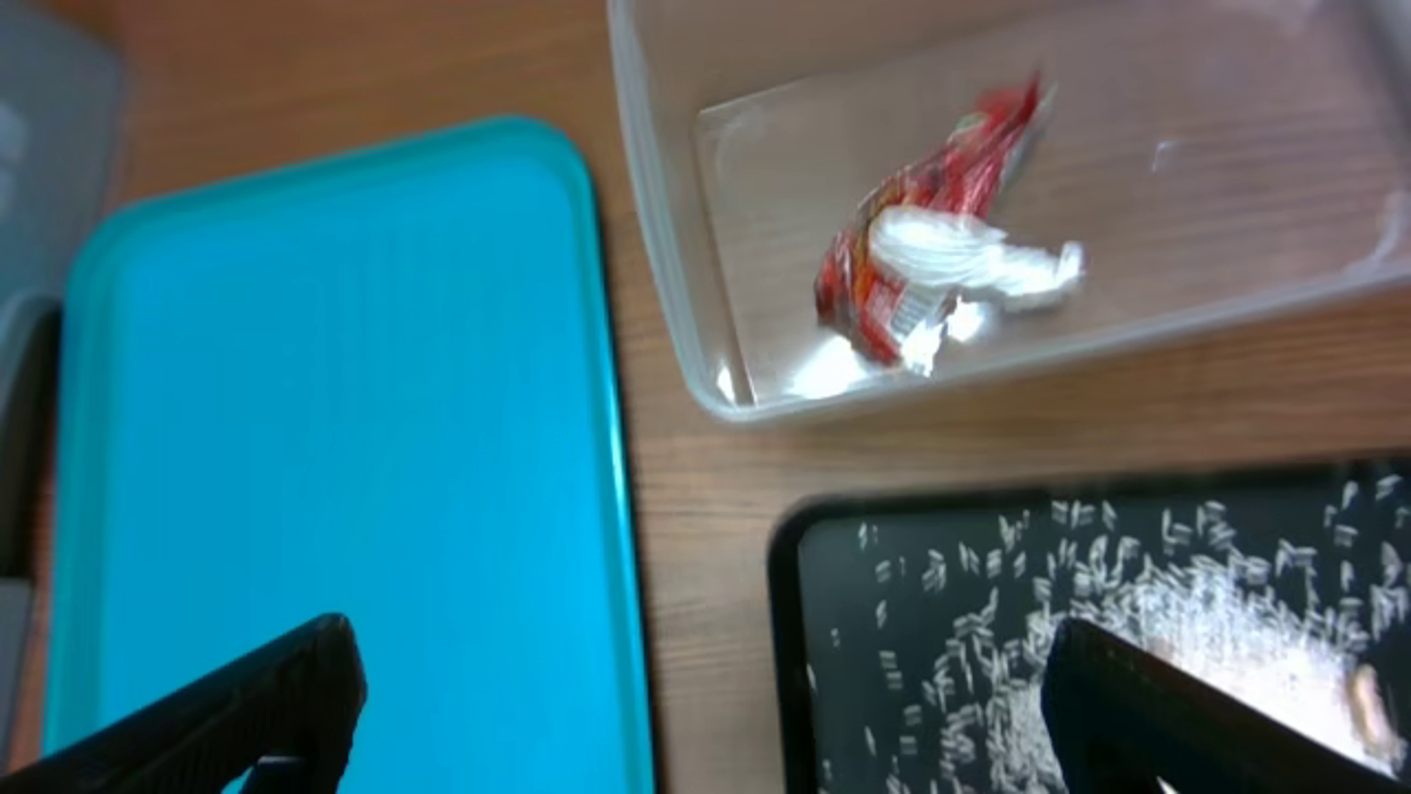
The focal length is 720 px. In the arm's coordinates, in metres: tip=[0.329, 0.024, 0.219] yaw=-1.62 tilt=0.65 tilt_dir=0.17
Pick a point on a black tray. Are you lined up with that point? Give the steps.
Black tray: pixel (1286, 508)
Where the gripper would land if it went straight down: (785, 578)
Gap right in the image ~ 0.199 m
Gap up in the image ~ 0.030 m
Image right, in the arm's axes = (cos(yaw), sin(yaw)) = (cos(-1.62), sin(-1.62)) = (-0.049, -0.999)
Image up, in the arm's axes = (-sin(yaw), cos(yaw)) = (0.999, -0.049)
Move = gap right * image right + gap up * image up = 0.199 * (-0.049, -0.999) + 0.030 * (0.999, -0.049) = (0.020, -0.200) m
Goal = tip + move = (0.329, 0.024) + (0.020, -0.200) = (0.349, -0.176) m
Length of the move = sqrt(0.020**2 + (-0.200)**2) = 0.201 m
Lined up (within 0.02 m)? 0.201 >= 0.02, so no
